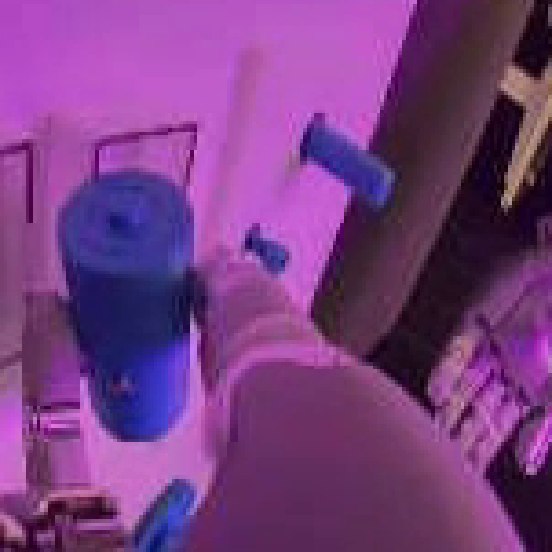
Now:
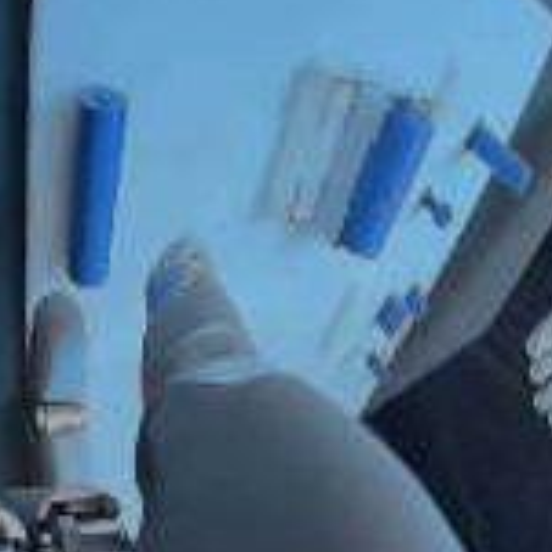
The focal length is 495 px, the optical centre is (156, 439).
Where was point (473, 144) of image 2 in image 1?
[311, 150]
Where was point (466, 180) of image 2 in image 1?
[321, 192]
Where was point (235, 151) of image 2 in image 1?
out of view
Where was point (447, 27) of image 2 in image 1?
out of view
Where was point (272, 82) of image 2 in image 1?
out of view
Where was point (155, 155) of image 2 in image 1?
out of view
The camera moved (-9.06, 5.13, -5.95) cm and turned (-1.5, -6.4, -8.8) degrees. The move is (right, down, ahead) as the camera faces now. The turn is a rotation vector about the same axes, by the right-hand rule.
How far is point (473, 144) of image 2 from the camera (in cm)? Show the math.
Same point in image 1: (311, 150)
Lens distortion: too large to triangulate
Estimated depth ≈ 25.5 cm
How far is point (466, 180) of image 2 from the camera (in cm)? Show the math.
Same point in image 1: (321, 192)
Lens distortion: too large to triangulate
Estimated depth ≈ 31.3 cm
